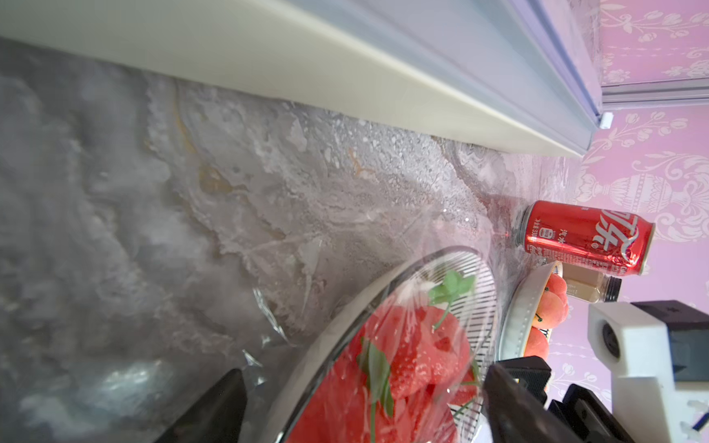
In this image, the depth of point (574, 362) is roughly 0.609 m.
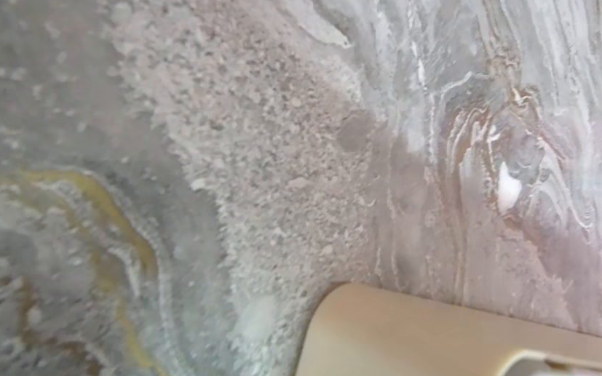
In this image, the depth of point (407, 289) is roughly 0.169 m.
